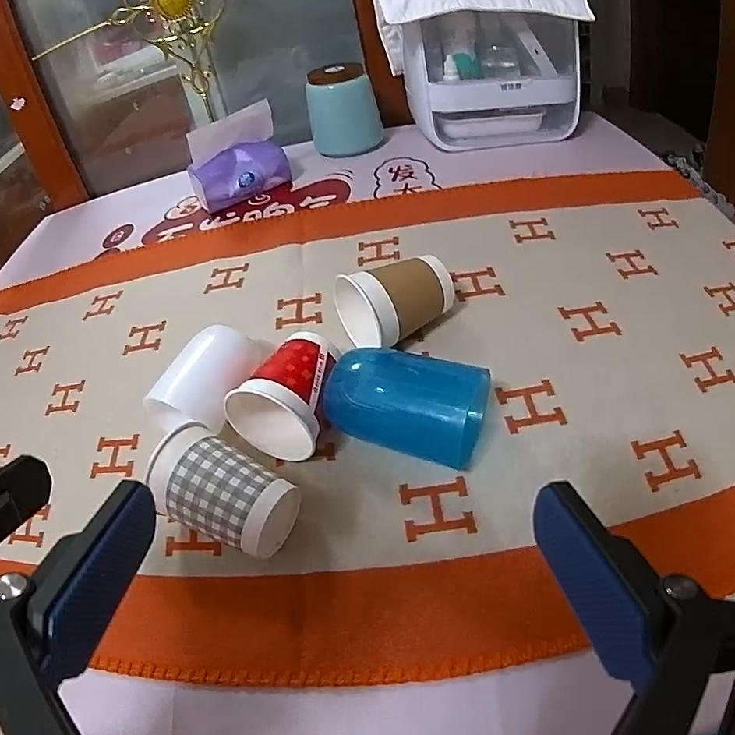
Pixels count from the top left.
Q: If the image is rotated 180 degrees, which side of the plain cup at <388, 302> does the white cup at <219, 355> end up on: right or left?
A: right
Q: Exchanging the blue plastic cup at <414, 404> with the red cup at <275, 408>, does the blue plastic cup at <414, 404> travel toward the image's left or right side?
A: left
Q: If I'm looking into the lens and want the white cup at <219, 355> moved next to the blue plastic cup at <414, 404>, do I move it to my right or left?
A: left
